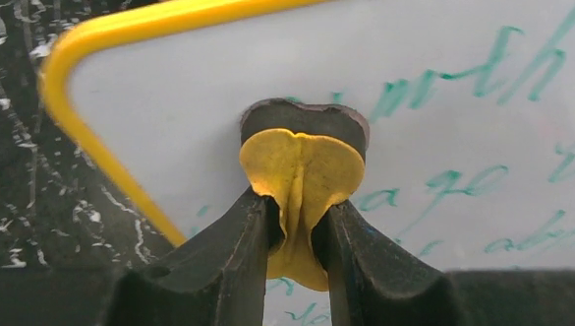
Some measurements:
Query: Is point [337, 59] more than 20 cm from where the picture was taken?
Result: no
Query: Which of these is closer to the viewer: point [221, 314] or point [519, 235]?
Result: Checking point [221, 314] against point [519, 235], the one with less depth is point [221, 314].
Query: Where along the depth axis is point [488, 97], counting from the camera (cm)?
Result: The distance from the camera to point [488, 97] is 12.3 cm.
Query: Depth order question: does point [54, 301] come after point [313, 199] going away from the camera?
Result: no
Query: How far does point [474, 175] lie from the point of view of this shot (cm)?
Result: Point [474, 175] lies at roughly 15.5 cm from the camera.
